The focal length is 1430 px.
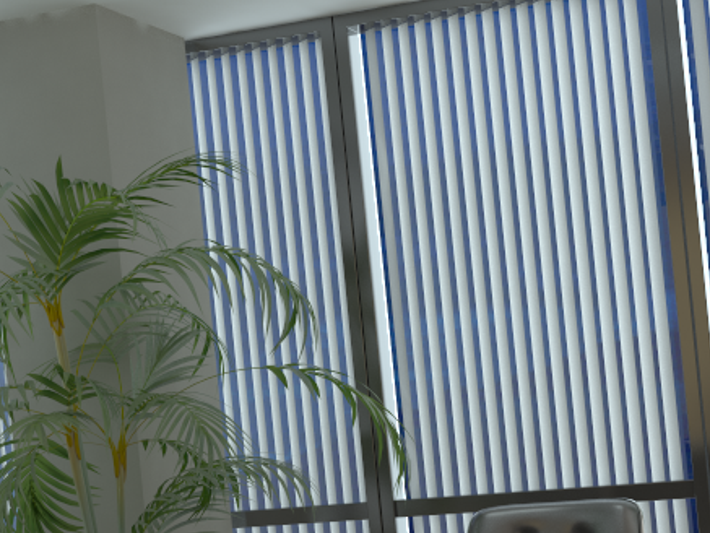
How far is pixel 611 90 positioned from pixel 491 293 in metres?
1.07

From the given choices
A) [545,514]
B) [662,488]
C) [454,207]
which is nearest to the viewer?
[545,514]

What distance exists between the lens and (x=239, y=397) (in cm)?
699

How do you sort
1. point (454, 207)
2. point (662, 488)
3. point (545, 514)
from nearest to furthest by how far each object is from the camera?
point (545, 514)
point (662, 488)
point (454, 207)

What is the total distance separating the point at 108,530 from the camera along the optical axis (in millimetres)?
6113

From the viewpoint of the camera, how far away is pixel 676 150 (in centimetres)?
618

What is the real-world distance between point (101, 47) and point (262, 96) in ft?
3.22

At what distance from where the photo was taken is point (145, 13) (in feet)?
21.1

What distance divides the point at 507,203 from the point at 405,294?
0.66 m

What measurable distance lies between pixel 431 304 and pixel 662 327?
1075 mm

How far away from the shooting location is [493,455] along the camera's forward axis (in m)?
6.52

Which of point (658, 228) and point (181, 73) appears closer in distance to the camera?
point (658, 228)

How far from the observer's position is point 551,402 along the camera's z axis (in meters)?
6.46

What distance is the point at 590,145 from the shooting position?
638cm

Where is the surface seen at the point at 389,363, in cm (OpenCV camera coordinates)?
(16, 46, 672)

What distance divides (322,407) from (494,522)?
1.87 meters

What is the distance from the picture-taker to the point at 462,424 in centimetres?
654

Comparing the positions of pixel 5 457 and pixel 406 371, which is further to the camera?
pixel 406 371

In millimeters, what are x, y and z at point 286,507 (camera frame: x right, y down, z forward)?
(-321, 1145, 6780)

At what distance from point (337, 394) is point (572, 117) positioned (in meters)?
1.70

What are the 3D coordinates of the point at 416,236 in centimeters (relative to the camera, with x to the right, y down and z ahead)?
(29, -14, 672)

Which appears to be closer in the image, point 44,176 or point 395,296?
point 44,176

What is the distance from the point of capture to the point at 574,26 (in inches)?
254
